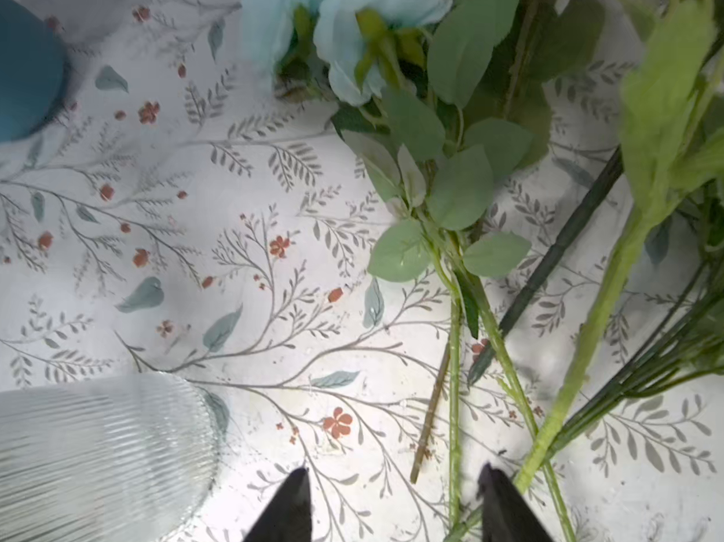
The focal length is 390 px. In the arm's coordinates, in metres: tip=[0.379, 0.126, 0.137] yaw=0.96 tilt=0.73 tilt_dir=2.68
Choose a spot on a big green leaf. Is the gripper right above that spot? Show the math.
Big green leaf: pixel (463, 187)
Spot straight below the gripper: (424, 427)
Offset right in the image ~ 0.025 m
Offset up in the image ~ 0.111 m
Image right, in the arm's axes = (cos(yaw), sin(yaw)) = (cos(0.96), sin(0.96)) = (0.574, 0.819)
Image up, in the arm's axes = (-sin(yaw), cos(yaw)) = (-0.819, 0.574)
Move = offset right * image right + offset up * image up = 0.025 * (0.574, 0.819) + 0.111 * (-0.819, 0.574) = (-0.077, 0.084) m
Goal = tip + move = (0.379, 0.126) + (-0.077, 0.084) = (0.302, 0.210) m
Length of the move = sqrt((-0.077)**2 + 0.084**2) = 0.114 m
Lined up (within 0.02 m)? 0.114 >= 0.02, so no
